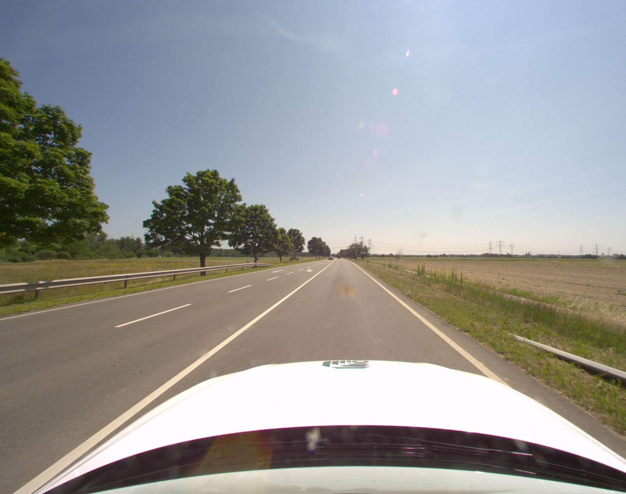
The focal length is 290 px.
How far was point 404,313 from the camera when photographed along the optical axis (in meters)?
7.03

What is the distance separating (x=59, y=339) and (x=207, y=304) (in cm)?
405

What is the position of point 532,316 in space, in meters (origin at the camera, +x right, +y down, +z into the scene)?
(5.16, 1.61, 6.17)

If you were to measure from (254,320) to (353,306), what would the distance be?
2.92 metres

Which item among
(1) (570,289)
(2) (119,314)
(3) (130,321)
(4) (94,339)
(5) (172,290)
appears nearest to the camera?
(4) (94,339)

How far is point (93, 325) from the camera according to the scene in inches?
280

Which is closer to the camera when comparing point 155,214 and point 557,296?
point 557,296

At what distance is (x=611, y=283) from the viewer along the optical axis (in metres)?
23.5

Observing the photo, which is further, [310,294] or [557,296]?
[557,296]

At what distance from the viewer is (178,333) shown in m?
5.98

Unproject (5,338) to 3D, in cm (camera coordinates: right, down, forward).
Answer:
(-594, 177, 619)

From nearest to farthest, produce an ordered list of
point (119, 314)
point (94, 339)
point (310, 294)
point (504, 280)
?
point (94, 339)
point (119, 314)
point (310, 294)
point (504, 280)

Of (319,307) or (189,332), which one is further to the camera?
(319,307)

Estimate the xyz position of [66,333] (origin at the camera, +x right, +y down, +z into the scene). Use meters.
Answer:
(-4.98, 1.76, 6.35)

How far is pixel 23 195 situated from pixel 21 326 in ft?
16.1

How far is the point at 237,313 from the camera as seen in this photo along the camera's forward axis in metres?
7.88

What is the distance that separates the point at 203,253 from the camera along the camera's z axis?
2727 centimetres

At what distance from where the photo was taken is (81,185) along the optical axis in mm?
12387

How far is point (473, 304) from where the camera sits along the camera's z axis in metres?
7.82

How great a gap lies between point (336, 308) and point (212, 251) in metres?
22.1

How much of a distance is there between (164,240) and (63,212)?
41.3 ft

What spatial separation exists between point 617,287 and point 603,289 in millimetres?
2770

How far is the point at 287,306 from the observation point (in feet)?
28.2
